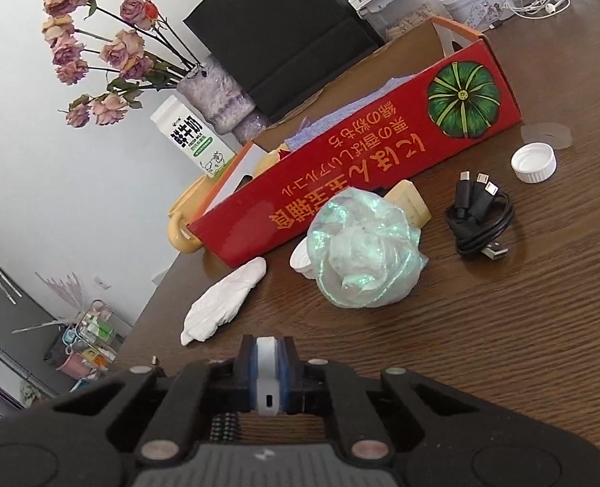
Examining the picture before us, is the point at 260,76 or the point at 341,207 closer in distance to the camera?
the point at 341,207

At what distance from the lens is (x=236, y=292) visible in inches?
12.79

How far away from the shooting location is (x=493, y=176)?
0.700 feet

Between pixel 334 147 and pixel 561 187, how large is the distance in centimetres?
17.0

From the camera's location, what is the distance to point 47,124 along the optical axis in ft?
3.142

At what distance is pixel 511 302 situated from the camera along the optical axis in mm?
145

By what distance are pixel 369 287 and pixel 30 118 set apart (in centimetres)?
134.4

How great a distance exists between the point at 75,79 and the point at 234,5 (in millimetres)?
378

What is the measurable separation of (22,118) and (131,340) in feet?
3.530

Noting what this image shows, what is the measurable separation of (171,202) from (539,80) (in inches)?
40.33

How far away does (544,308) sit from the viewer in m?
0.130

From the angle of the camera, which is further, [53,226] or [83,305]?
[83,305]

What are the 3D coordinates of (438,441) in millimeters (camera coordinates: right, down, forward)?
(26, 35, 55)

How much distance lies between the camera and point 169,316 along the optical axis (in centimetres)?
44.3

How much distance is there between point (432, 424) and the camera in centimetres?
6.1

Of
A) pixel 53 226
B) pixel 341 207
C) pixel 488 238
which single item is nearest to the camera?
pixel 488 238

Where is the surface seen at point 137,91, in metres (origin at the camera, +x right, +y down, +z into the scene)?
(-0.329, -0.321, 0.644)

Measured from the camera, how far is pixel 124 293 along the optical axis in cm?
158.2

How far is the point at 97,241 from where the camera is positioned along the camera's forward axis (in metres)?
1.341

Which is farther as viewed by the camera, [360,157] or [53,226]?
[53,226]

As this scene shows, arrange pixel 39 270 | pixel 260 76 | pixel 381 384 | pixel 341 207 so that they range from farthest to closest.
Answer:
pixel 39 270 → pixel 260 76 → pixel 341 207 → pixel 381 384

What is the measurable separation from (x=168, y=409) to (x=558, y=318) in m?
0.149

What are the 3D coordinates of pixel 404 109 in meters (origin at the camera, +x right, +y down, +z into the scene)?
(0.077, -0.098, 0.242)
